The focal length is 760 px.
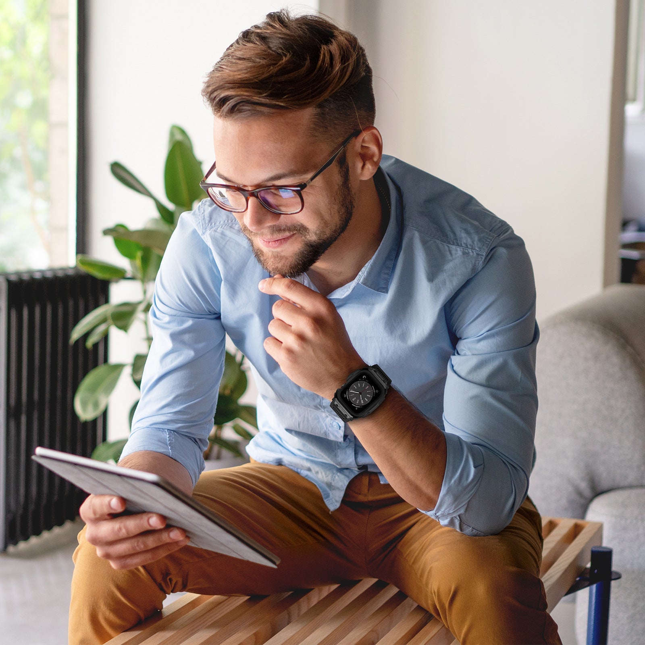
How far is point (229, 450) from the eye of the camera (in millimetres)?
2268

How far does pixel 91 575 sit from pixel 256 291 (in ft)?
1.71

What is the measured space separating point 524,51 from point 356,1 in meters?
0.63

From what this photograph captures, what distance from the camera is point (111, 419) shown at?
297 cm

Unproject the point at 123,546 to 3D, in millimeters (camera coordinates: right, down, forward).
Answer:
(-266, 300, 1018)

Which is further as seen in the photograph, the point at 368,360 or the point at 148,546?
the point at 368,360

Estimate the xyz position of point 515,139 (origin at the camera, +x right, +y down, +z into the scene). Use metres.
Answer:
(0.65, -0.62, 2.57)

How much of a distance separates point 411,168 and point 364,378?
0.53m

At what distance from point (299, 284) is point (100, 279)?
1.81m

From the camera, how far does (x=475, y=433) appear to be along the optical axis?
3.75 feet

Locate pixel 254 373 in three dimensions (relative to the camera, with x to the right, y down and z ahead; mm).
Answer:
(-128, 95, 1417)

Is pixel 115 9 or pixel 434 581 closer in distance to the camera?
pixel 434 581

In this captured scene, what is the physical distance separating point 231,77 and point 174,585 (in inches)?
31.2

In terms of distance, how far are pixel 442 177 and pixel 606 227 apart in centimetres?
59

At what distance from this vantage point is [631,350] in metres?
1.91

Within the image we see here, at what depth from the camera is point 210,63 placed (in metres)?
2.63

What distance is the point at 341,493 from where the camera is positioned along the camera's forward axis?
4.44ft

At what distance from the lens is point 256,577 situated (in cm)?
123

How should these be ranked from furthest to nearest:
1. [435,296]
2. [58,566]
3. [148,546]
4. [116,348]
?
[116,348] > [58,566] > [435,296] > [148,546]

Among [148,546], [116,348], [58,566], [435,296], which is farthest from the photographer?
[116,348]

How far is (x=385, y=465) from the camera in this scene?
1065 millimetres

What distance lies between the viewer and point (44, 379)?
253cm
